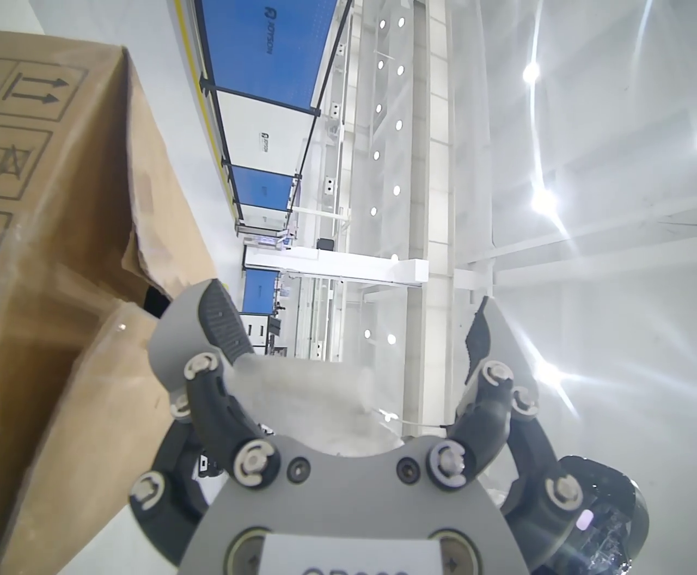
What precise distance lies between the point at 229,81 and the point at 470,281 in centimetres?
678.9

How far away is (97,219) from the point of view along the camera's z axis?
110 mm

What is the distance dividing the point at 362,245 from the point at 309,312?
334.0 centimetres

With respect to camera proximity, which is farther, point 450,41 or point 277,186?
point 450,41

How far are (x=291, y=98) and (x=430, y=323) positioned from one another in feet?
20.377

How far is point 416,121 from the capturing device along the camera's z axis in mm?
8931

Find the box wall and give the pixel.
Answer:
(65,216)

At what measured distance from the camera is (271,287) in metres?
7.931

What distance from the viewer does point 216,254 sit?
4286mm

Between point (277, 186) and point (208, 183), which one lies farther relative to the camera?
point (277, 186)

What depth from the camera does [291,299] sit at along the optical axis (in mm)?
10192

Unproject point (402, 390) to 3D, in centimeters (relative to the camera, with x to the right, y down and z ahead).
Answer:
(129.9, 286.2, 719.5)

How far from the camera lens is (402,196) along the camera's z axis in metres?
8.990

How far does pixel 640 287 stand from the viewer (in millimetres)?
2857

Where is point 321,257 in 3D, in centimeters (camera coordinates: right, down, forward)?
(-97.2, -86.9, 756.7)

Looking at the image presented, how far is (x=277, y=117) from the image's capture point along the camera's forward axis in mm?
2768

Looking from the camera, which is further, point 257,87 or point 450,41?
point 450,41

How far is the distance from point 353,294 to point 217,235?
20.122 ft
